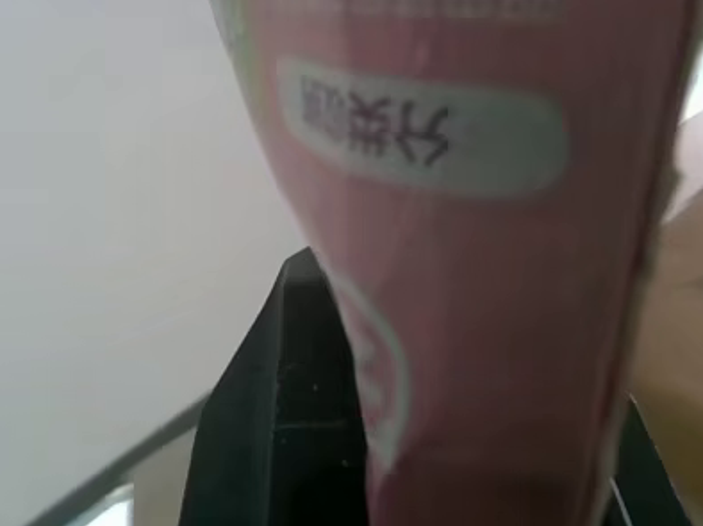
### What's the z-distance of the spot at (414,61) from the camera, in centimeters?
It's about 5.0 cm away.

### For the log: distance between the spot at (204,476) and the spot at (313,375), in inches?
I'd say 0.5 in.

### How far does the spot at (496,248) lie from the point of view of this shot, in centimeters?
I'd estimate 5.5 cm.

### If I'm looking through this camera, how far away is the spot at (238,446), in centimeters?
Roughly 6.3 cm from the viewpoint.

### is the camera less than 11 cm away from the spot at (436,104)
yep

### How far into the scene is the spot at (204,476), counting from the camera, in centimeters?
Close to 6.3 cm.

